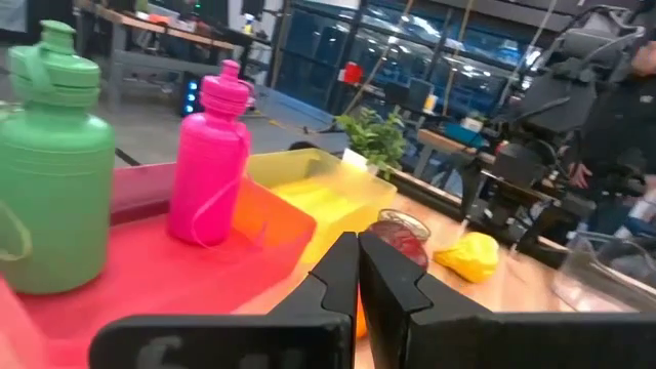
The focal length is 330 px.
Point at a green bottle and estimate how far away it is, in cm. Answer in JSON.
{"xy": [55, 138], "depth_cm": 22.1}
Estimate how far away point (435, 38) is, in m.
4.225
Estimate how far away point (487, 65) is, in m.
4.060
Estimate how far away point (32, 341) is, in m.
0.180
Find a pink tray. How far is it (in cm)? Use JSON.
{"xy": [165, 277], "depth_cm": 32.3}
